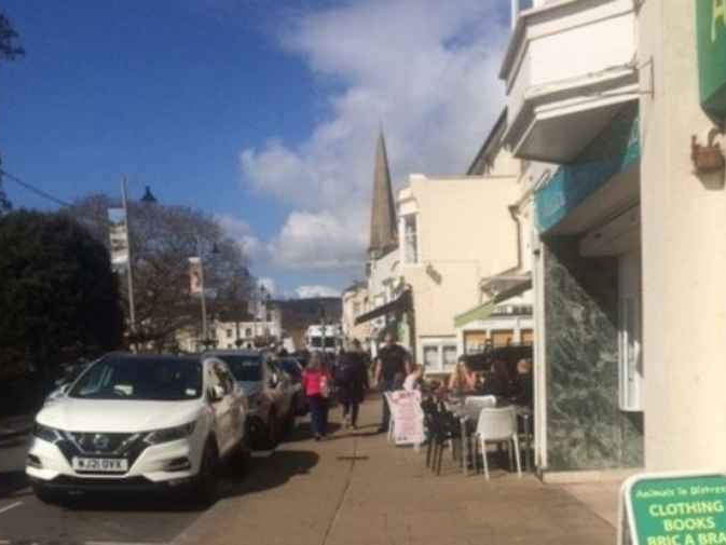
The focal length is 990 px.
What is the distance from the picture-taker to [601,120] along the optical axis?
8.18 m

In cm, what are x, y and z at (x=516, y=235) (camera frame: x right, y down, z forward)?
(544, -130, 3511)

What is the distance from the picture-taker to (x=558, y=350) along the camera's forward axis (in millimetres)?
11296

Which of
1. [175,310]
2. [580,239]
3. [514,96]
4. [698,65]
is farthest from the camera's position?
[175,310]

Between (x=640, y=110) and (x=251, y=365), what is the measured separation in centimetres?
1186

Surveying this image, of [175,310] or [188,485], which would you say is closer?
[188,485]

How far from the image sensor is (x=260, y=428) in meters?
16.3

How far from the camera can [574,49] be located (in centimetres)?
789

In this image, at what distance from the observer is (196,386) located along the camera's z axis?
11459mm

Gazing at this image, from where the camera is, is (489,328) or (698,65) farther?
(489,328)

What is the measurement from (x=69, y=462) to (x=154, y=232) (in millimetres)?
46665

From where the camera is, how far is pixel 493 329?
3288cm

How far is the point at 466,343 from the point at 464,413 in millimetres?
21213

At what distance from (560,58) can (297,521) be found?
488cm

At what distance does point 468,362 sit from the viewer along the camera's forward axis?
2312cm

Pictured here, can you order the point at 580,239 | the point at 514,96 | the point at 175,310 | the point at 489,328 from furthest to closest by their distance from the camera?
the point at 175,310 → the point at 489,328 → the point at 580,239 → the point at 514,96

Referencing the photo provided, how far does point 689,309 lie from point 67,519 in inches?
254

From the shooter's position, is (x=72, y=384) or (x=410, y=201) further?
(x=410, y=201)

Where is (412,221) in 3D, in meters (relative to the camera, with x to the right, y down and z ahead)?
(1.88, -1.92, 37.54)

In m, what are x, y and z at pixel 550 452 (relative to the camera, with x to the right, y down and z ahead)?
(2.15, 2.06, 11.31)

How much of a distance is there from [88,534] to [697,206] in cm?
605

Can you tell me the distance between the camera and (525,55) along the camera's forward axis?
27.4ft

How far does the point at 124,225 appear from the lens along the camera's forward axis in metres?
27.8
